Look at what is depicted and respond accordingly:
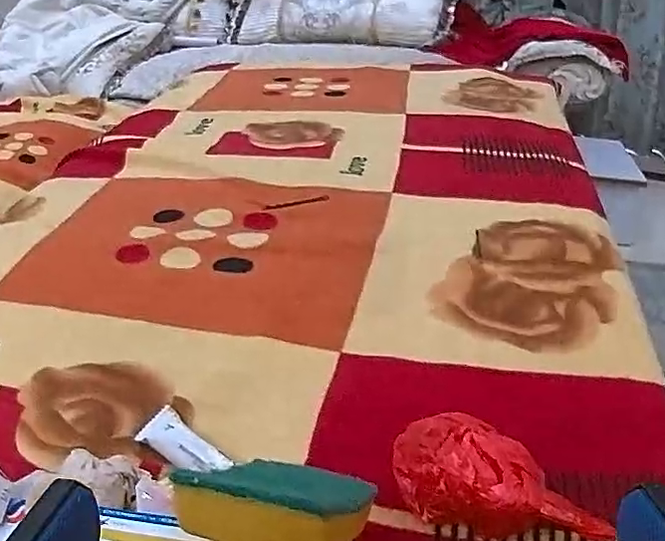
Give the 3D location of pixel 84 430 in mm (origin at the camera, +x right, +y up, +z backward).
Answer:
(-161, -101, -365)

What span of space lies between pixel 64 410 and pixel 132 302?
126 mm

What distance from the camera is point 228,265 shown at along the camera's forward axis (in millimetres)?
527

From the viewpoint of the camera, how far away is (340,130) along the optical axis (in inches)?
32.03

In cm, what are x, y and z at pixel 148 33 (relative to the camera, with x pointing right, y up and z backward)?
(-55.2, 71.8, -170.1)

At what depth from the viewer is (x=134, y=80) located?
156.6 centimetres

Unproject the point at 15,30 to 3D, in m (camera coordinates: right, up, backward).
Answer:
(-0.977, 0.754, -1.618)

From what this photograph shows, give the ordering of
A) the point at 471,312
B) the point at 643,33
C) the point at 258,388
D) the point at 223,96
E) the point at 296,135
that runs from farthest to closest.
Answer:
the point at 643,33, the point at 223,96, the point at 296,135, the point at 471,312, the point at 258,388

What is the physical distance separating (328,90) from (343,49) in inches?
27.18

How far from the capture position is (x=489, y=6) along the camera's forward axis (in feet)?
5.80

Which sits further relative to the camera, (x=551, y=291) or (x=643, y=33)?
(x=643, y=33)

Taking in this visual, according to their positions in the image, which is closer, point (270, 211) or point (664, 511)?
point (664, 511)

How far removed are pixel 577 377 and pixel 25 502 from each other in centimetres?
35.6

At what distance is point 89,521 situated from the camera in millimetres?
103

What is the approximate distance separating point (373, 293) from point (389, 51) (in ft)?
4.00

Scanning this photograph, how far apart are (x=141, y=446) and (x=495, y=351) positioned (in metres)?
0.25

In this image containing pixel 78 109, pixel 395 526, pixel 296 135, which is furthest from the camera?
pixel 78 109

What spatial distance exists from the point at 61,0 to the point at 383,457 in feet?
6.36

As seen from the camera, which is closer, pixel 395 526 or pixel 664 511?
pixel 664 511

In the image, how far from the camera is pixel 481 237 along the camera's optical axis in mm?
550

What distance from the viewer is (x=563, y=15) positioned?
5.387 feet

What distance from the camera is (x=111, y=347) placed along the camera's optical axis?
43.7cm

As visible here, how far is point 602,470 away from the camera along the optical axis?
323mm
